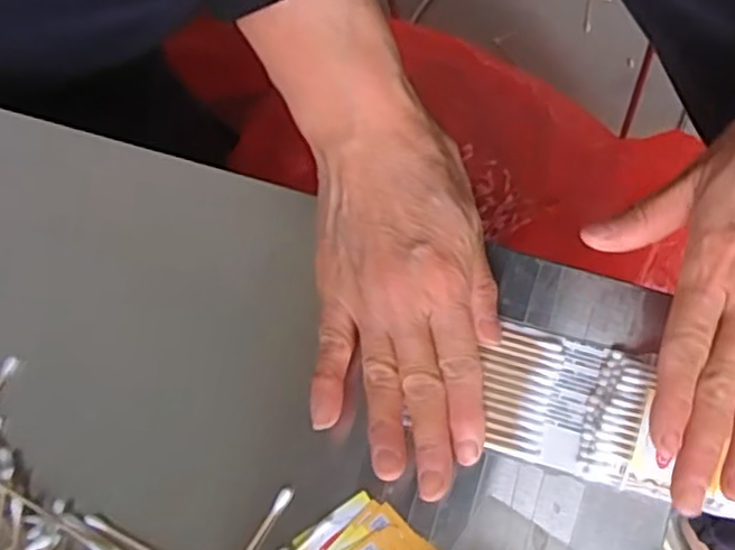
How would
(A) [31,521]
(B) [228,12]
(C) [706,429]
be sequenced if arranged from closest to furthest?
(C) [706,429] → (B) [228,12] → (A) [31,521]

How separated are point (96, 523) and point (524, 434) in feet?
0.656

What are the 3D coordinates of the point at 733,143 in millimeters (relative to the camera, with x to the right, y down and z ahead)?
(147, -53, 283)

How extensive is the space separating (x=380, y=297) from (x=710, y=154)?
0.500ft

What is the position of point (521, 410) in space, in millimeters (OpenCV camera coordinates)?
(72, 63, 334)

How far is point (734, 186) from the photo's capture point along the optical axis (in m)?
0.275

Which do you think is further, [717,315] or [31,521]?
[31,521]

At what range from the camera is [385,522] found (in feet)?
1.093

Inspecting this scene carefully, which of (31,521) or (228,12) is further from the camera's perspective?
(31,521)

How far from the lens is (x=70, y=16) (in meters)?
0.446

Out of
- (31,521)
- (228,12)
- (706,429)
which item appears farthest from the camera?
(31,521)

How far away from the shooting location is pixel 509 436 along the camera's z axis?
33.1 centimetres

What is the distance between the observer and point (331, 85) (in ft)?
1.034

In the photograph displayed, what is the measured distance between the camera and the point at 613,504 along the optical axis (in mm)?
314

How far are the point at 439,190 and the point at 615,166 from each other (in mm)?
471

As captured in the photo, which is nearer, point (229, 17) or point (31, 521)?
point (229, 17)

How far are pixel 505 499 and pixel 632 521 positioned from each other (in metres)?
0.058

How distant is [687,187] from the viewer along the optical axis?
295 millimetres

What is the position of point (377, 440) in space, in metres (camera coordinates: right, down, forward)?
(0.005, 0.073, 0.323)

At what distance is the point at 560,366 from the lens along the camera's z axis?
1.105 feet

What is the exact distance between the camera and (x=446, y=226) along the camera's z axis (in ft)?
1.068

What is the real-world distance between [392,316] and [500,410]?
0.066 m

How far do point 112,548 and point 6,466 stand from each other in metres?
0.063
